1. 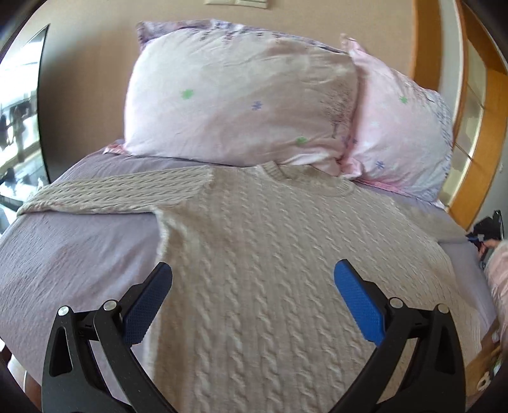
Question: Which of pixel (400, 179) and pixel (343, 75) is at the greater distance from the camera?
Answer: pixel (400, 179)

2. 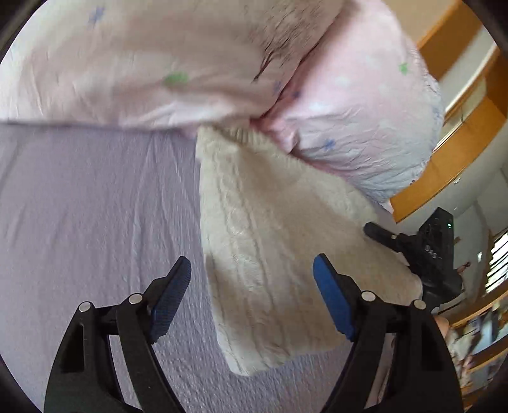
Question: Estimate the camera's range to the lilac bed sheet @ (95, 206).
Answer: 104 mm

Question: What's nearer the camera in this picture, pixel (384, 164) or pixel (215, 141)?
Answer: pixel (215, 141)

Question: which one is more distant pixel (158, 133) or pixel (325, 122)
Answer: pixel (325, 122)

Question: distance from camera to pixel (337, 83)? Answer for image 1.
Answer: 324 mm

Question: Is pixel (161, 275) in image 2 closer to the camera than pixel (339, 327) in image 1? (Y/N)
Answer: Y

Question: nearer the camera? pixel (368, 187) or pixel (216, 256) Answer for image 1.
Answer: pixel (216, 256)

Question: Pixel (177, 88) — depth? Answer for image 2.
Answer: 140 mm

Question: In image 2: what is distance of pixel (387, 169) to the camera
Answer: 310 mm

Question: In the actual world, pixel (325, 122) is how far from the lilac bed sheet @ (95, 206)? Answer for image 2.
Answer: 282 mm

